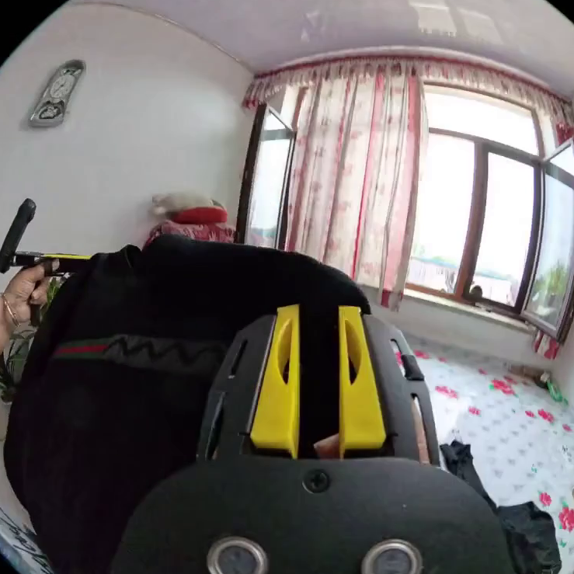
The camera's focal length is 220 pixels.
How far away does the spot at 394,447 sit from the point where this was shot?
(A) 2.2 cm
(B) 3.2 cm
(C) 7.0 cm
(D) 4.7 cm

(D)

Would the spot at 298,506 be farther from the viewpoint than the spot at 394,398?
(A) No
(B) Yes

(A)

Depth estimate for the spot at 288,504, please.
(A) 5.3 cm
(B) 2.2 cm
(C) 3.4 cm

(C)

